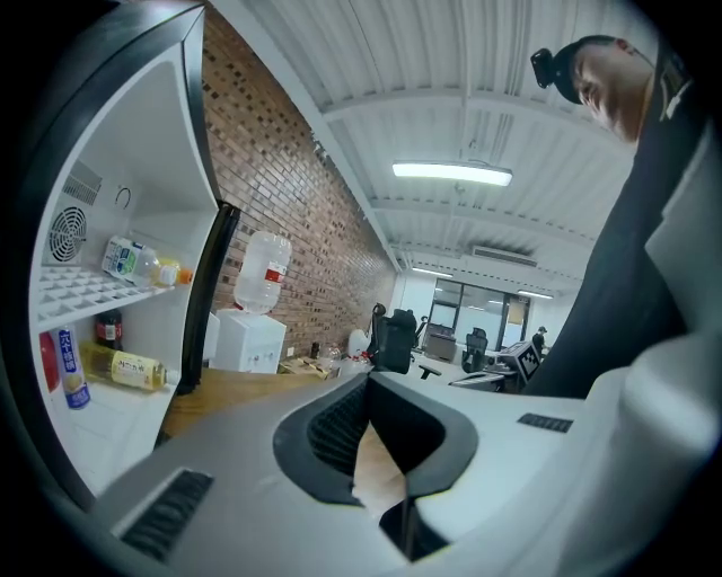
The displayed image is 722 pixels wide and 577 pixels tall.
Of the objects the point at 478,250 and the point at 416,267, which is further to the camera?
the point at 416,267

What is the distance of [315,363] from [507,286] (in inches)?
175.27

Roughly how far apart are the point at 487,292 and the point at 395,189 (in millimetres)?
3363

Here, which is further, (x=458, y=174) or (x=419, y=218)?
(x=419, y=218)

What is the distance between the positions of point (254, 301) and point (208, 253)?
579 mm

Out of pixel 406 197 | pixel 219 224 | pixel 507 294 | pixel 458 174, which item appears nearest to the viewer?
pixel 219 224

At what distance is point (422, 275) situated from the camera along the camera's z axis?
13.556ft

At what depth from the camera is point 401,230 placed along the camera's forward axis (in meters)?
3.319

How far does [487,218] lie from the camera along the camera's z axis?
2132 mm

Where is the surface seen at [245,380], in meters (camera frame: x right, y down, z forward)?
(-0.397, 0.321, 0.459)

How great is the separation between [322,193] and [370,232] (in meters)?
1.430

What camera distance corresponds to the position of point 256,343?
2.493ft

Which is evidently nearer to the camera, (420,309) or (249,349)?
(249,349)

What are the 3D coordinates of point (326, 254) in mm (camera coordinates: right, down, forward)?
(-435, -364, 1953)

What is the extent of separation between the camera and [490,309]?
3.614m

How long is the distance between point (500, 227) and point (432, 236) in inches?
49.30

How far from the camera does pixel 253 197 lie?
100.0cm

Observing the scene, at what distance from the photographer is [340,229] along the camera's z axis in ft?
6.853

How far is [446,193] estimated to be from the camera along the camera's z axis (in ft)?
6.849

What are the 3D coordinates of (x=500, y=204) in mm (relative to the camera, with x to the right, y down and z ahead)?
(1950, -1153, 1912)

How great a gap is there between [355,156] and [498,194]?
1.920m

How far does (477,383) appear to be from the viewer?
234 mm

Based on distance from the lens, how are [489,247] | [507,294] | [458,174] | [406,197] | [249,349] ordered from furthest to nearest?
[507,294], [489,247], [406,197], [458,174], [249,349]
